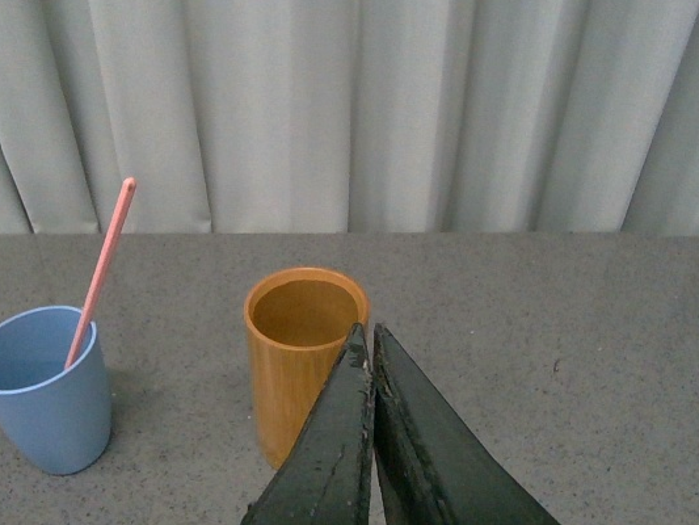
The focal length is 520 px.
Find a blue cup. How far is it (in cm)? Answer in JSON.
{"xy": [53, 410], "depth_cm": 33.3}
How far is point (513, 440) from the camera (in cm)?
40.2
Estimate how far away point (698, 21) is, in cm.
56.8
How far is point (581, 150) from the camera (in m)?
0.653
